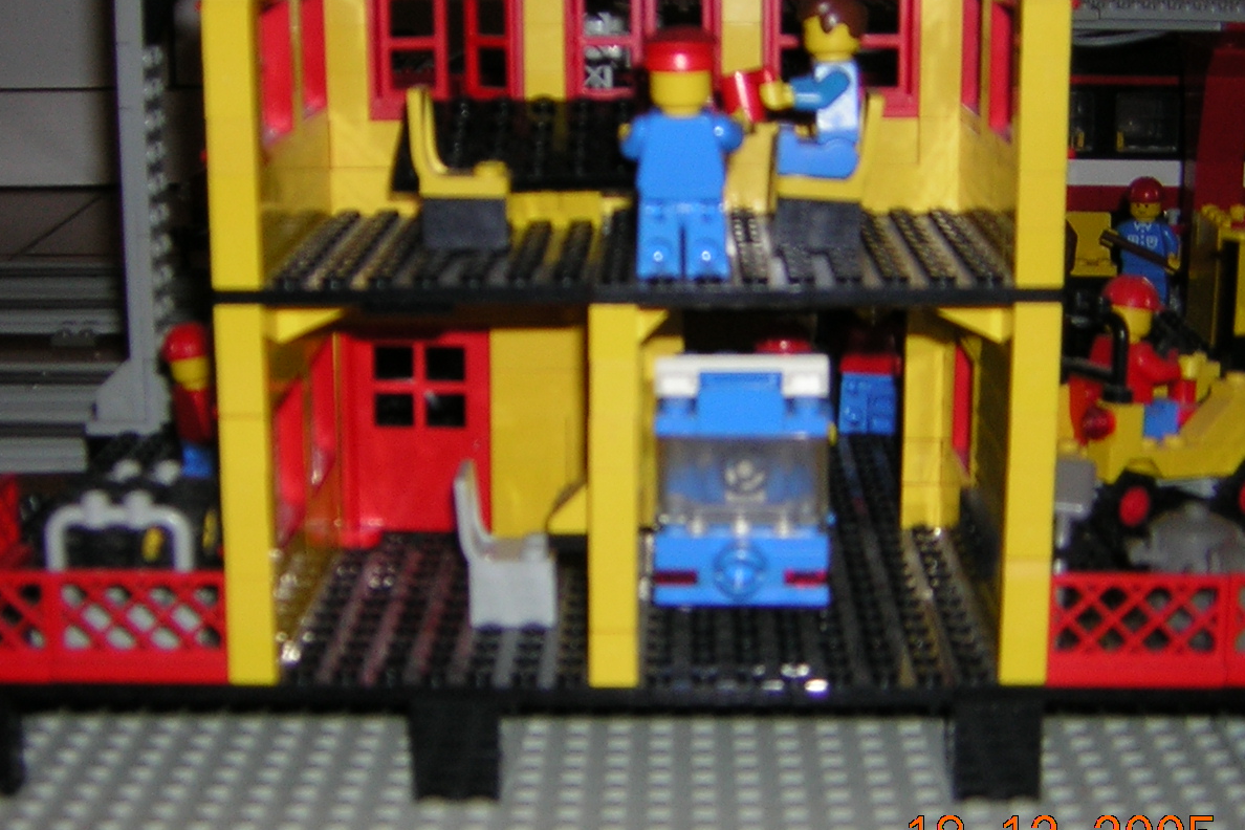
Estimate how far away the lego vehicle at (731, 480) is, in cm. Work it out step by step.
Opposite edges: (741, 355), (741, 606)
Real size ≈ 5.0 cm
Size in pixels = 606 - 355 = 251 px
Focal length ≈ 2080 px
Distance from the camera = focal length · real size / size in pixels = 2080 · 5.0 / 251 = 41.4 cm
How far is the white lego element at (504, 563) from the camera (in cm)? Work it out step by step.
Opposite edges: (469, 460), (493, 628)
Real size ≈ 3.2 cm
Size in pixels = √((493 - 469)² + (628 - 460)²) = 170 px
Distance from the camera = focal length · real size / size in pixels = 2080 · 3.2 / 170 = 39.2 cm
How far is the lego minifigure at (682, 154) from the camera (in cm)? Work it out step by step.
Opposite edges: (684, 28), (679, 279)
Real size ≈ 4.4 cm
Size in pixels = √((684 - 679)² + (279 - 28)²) = 251 px
Distance from the camera = focal length · real size / size in pixels = 2080 · 4.4 / 251 = 36.5 cm
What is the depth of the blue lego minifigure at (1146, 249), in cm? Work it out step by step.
Opposite edges: (1138, 177), (1163, 306)
Real size ≈ 4.4 cm
Size in pixels = √((1163 - 1138)² + (306 - 177)²) = 131 px
Distance from the camera = focal length · real size / size in pixels = 2080 · 4.4 / 131 = 69.9 cm
